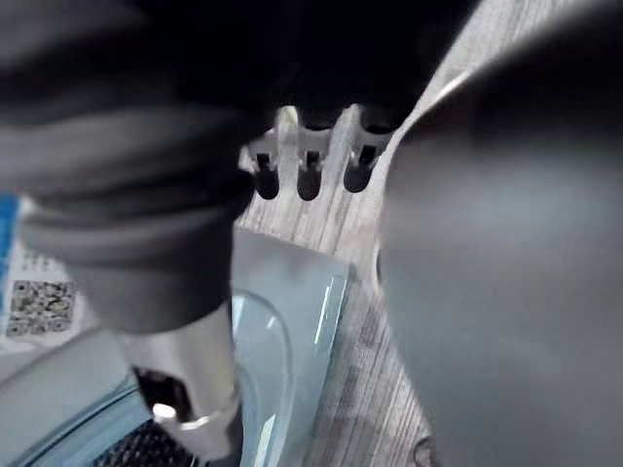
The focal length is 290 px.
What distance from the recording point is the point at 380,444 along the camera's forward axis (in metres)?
0.559

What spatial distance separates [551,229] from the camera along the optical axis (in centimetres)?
6.6

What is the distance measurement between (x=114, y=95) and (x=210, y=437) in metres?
0.068

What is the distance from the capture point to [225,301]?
0.063 metres

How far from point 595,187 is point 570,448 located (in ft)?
0.181

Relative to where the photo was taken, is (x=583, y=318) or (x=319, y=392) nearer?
(x=583, y=318)

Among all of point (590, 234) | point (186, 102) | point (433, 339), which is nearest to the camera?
point (186, 102)

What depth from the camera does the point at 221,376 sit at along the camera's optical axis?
6.4cm

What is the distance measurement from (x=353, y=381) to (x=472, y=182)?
0.587m

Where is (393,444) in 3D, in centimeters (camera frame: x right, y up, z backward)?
(16.9, -37.1, -54.8)

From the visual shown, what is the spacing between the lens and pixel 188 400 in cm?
6.0

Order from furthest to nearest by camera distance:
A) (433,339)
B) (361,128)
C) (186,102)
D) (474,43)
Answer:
(474,43) → (361,128) → (433,339) → (186,102)

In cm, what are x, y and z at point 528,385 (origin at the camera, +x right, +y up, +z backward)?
(5.1, -3.2, -6.7)

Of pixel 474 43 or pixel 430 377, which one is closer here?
pixel 430 377

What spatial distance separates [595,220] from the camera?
0.060 meters

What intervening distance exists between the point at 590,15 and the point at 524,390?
0.087 metres

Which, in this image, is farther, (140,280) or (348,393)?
(348,393)

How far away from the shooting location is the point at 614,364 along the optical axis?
0.184 ft

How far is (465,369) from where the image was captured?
0.259 feet

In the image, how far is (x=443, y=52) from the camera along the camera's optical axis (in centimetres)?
6.8

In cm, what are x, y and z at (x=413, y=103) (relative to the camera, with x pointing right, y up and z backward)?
(3.1, 4.0, -8.2)

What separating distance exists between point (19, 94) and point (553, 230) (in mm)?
96

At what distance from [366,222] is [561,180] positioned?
0.542 meters
